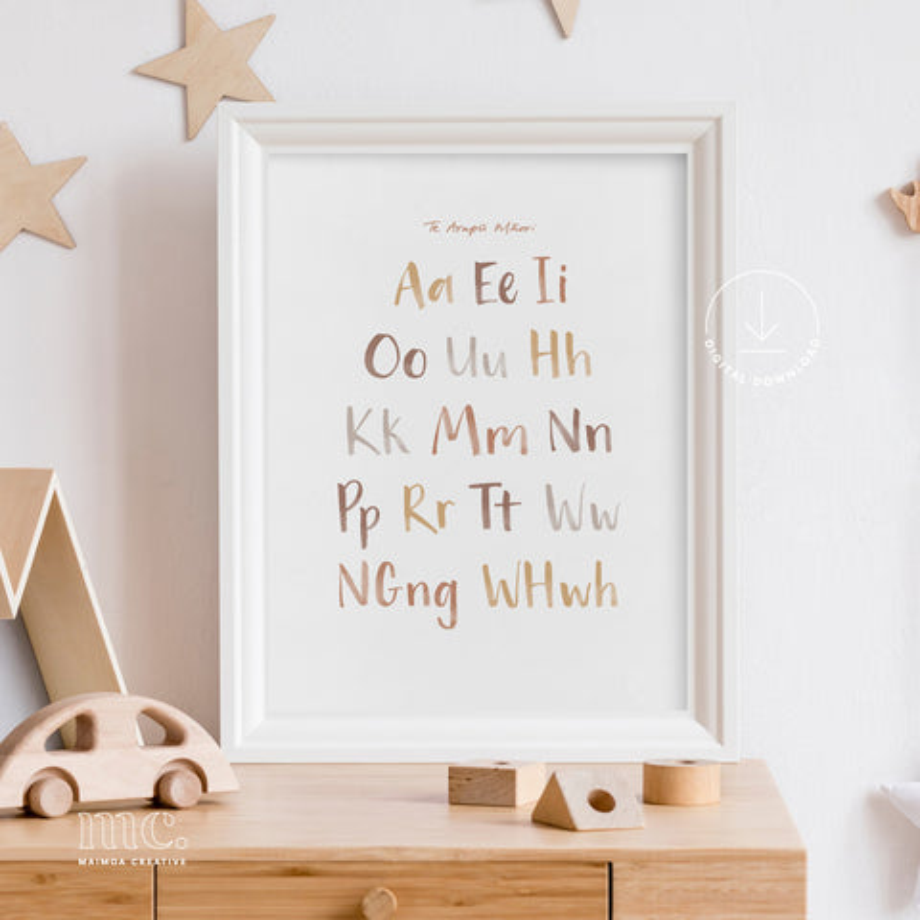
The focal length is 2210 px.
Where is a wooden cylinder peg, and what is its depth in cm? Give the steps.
Pixel: (681, 782)
Edge pixels: (643, 782), (719, 782)
Apparent size = 719 - 643 = 76 px
Actual size ≈ 4.5 cm
Depth = focal length * actual size / apparent size = 2210 * 4.5 / 76 = 130.9 cm
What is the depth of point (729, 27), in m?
1.484
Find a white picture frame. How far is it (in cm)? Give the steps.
Pixel: (248, 449)
Edge pixels: (466, 121), (478, 754)
Apparent size = sqrt((478 - 466)^2 + (754 - 121)^2) = 633 px
Actual size ≈ 41.5 cm
Depth = focal length * actual size / apparent size = 2210 * 41.5 / 633 = 144.9 cm
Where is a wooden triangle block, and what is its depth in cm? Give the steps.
Pixel: (589, 802)
Edge pixels: (537, 802), (641, 805)
Apparent size = sqrt((641 - 537)^2 + (805 - 802)^2) = 104 px
Actual size ≈ 5.9 cm
Depth = focal length * actual size / apparent size = 2210 * 5.9 / 104 = 125.4 cm
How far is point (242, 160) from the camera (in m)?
1.453
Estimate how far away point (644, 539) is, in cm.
145.9
